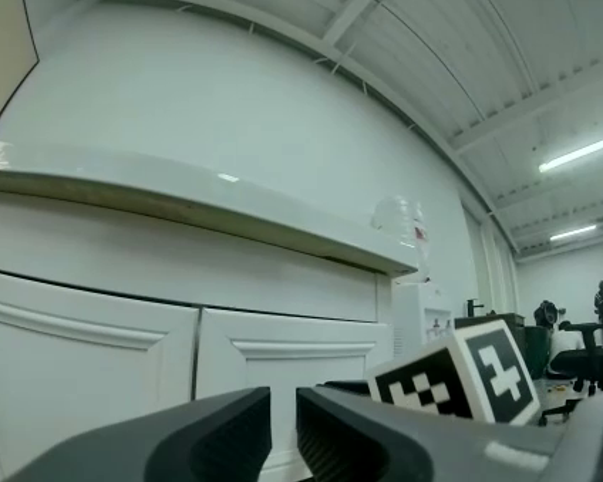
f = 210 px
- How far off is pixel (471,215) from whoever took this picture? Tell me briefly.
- Somewhere near 3194 millimetres.
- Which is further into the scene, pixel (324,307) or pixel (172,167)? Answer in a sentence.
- Pixel (324,307) is deeper.
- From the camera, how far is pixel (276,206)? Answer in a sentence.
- Pixel (276,206) sits about 256 millimetres away.
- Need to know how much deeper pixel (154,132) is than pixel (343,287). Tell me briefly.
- About 397 millimetres further away.
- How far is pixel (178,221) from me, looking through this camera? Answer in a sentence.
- I'd estimate 233 millimetres.
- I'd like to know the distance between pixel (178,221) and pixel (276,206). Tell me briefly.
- Roughly 118 millimetres in a straight line.
